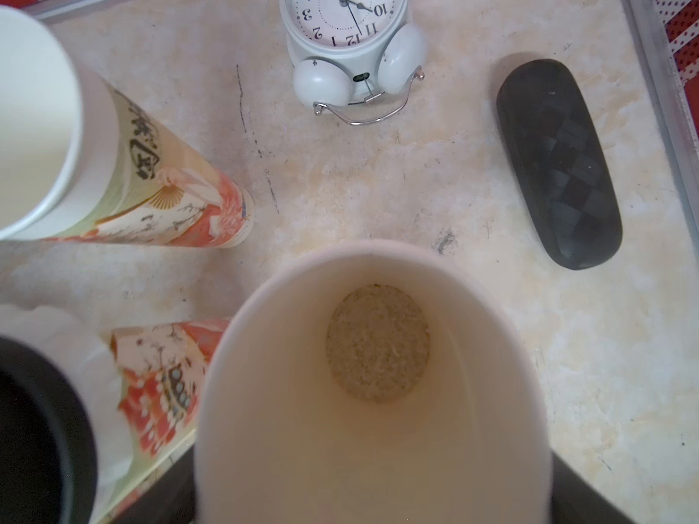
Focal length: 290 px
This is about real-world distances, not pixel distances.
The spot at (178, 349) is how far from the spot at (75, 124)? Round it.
0.11 m

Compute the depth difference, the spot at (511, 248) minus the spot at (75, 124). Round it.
0.14 m

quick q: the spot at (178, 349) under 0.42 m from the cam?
yes

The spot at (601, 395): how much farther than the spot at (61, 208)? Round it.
0.12 m

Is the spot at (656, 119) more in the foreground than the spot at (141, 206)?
no

